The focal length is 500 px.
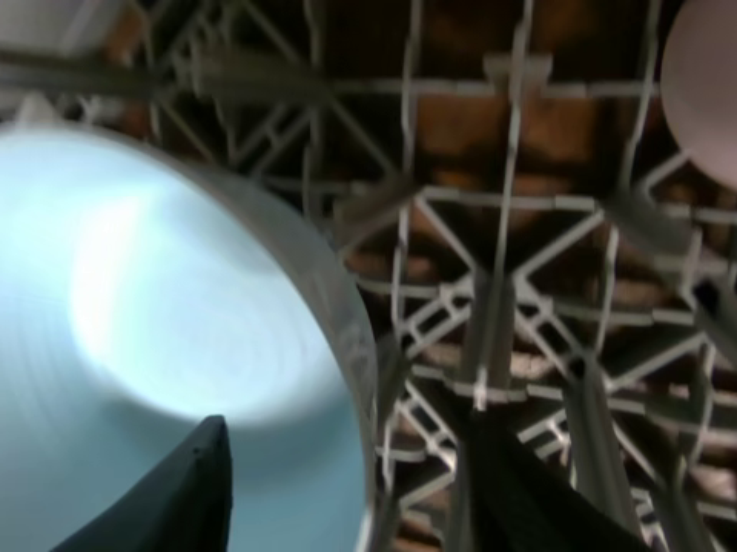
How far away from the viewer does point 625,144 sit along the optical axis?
167 mm

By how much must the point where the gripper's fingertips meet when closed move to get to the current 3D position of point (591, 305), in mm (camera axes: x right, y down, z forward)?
(84, -23, 88)

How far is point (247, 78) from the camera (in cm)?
14.1

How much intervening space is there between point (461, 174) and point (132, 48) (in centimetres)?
14.8

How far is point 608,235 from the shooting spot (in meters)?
0.18

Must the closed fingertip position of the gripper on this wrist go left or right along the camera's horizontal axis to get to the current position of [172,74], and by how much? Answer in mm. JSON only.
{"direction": "left", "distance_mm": 79}

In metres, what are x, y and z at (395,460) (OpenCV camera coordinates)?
(0.012, 0.085, 0.229)

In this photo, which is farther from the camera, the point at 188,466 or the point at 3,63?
the point at 3,63

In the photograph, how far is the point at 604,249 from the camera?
0.587 feet

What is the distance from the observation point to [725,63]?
0.380 ft

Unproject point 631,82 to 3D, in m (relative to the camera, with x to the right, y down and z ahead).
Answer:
(0.084, -0.062, 0.160)

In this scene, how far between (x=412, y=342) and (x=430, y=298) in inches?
0.88

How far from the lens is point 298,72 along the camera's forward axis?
6.72 inches

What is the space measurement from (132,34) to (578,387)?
0.23 m

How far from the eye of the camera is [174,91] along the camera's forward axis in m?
0.21

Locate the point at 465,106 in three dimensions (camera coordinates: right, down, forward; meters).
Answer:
(0.035, -0.061, 0.181)

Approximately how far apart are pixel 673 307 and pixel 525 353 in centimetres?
5.4

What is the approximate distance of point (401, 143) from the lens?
0.19 m

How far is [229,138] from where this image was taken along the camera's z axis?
0.676ft

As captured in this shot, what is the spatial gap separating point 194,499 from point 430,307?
13.5 cm

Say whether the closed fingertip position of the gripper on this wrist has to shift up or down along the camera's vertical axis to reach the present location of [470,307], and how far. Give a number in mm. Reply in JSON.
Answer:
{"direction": "up", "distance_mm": 22}

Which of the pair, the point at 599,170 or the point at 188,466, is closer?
the point at 188,466

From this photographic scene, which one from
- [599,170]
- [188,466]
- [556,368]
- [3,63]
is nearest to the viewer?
[188,466]

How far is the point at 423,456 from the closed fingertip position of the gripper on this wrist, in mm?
137

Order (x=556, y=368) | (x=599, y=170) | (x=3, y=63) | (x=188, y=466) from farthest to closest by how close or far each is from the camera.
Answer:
(x=556, y=368) → (x=599, y=170) → (x=3, y=63) → (x=188, y=466)

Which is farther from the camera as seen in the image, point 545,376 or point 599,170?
point 545,376

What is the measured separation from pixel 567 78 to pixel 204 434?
158mm
